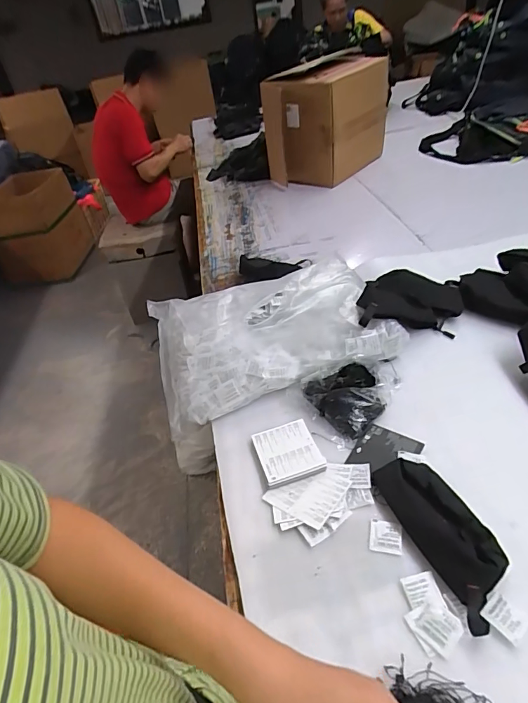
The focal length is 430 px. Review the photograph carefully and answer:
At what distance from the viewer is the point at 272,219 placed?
1454mm

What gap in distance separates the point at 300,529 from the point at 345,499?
7.6 centimetres

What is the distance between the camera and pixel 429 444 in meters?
0.658

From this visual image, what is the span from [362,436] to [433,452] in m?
0.106

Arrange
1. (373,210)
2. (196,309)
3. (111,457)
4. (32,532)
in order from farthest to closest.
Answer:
1. (111,457)
2. (373,210)
3. (196,309)
4. (32,532)

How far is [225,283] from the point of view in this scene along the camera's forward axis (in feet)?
3.723

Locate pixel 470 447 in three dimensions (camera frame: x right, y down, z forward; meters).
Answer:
(0.312, 0.145, 0.651)

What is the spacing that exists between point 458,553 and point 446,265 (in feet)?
2.607

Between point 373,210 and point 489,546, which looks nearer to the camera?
point 489,546

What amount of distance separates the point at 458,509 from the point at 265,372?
354 mm

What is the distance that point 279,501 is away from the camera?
23.99 inches

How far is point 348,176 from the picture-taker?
1762 millimetres

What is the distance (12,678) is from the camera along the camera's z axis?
17.0 centimetres

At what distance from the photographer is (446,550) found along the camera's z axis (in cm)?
51.8

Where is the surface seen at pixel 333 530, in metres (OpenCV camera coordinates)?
(0.092, 0.236, 0.567)

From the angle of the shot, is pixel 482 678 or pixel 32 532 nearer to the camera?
pixel 32 532

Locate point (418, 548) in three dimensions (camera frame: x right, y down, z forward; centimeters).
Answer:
(19.3, 24.6, 53.9)

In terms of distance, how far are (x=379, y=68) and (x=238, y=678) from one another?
194.3 centimetres

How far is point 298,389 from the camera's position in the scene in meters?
0.756

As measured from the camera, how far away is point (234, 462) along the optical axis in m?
0.683

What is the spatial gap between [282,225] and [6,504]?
1235 millimetres

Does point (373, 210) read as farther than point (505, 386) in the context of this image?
Yes

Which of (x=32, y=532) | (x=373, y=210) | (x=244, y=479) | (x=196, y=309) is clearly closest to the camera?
(x=32, y=532)
